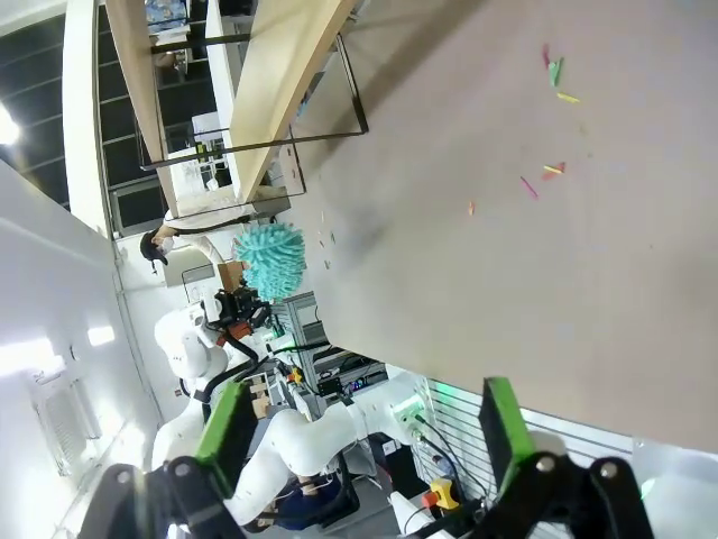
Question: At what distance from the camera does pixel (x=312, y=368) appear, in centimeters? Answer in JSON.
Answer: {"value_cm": 243.5}

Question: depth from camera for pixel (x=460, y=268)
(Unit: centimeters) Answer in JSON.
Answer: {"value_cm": 51.5}

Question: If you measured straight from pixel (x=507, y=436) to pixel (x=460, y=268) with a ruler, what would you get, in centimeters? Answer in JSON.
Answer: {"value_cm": 42.7}

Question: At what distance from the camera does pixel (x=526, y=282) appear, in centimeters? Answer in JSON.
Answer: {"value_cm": 40.9}

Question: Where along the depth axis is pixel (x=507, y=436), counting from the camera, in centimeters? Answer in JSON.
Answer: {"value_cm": 10.1}

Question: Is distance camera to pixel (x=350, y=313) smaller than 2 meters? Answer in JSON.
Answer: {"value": true}

